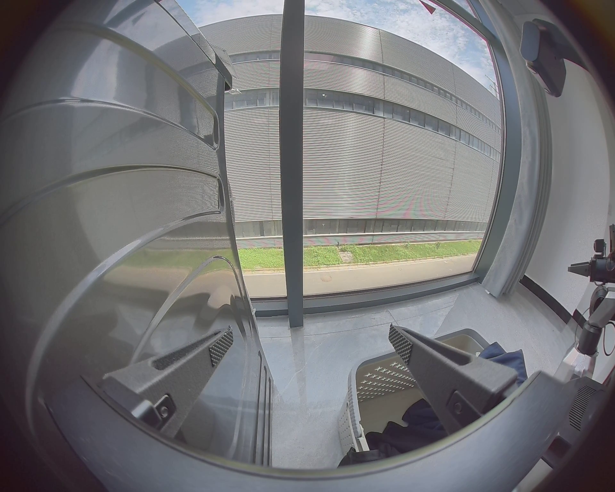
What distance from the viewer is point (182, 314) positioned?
11.4 cm

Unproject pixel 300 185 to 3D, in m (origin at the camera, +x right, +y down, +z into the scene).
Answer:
(-0.019, -0.187, 0.499)

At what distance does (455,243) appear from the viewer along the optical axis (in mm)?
895

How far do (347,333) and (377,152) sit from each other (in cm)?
82.0

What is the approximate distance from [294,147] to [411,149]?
0.56 m

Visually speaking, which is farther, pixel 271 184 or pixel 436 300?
pixel 436 300

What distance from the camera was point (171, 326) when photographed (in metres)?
0.10

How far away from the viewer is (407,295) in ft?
2.91

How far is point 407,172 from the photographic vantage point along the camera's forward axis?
0.67 metres

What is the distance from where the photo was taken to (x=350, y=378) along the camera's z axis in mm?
246

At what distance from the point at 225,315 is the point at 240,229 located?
20.60 inches

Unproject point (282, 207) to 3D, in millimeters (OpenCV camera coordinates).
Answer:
(-80, -124, 522)

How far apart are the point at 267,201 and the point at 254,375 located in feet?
1.82

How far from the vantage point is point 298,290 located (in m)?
0.66

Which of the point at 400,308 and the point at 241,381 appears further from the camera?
the point at 400,308

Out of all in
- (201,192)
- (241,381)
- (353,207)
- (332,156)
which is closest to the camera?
(201,192)

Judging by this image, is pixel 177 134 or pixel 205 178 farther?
pixel 205 178

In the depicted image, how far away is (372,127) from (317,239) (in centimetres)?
54.8

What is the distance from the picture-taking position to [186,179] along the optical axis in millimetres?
126

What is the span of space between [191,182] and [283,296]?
0.79m

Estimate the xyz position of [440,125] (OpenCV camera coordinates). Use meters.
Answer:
(0.662, -0.600, 0.568)

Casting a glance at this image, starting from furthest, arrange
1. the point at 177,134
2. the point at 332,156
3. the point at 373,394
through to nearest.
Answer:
1. the point at 332,156
2. the point at 373,394
3. the point at 177,134

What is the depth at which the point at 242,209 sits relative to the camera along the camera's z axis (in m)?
0.64
